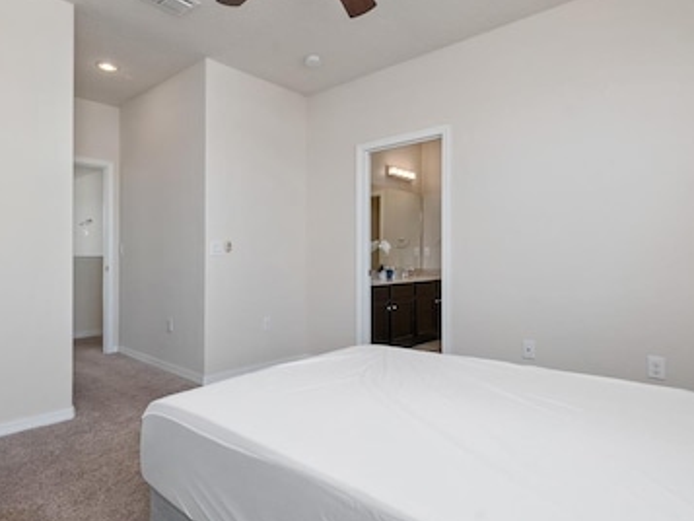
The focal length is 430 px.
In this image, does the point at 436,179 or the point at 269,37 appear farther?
the point at 436,179

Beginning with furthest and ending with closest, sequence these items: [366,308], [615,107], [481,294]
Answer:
[366,308]
[481,294]
[615,107]

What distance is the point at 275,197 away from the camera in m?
4.01

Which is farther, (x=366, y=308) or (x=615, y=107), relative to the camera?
(x=366, y=308)

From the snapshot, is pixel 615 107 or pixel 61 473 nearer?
pixel 61 473

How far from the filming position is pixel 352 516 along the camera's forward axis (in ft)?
3.13

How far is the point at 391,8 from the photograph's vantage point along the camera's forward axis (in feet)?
9.14

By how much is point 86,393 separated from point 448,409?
2895mm

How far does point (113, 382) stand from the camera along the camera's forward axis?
3447 mm

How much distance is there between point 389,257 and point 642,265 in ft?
10.9

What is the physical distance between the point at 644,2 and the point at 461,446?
2.77 meters

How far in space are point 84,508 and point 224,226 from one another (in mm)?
2230

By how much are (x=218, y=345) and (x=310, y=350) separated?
1.03m

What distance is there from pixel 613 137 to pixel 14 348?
12.4 feet

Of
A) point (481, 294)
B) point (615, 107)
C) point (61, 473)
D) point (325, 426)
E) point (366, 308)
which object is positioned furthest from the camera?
point (366, 308)

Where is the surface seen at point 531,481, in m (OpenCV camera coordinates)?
(0.40, 0.49, 1.04)

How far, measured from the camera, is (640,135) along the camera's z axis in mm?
2648

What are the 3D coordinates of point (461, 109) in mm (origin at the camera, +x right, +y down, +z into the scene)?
(817, -1130, 3297)

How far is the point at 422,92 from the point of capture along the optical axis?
11.5ft

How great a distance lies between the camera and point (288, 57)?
340 cm

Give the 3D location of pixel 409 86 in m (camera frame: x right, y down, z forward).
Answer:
(0.47, -1.43, 3.56)

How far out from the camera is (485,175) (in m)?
3.20

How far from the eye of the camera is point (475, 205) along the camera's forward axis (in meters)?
3.25
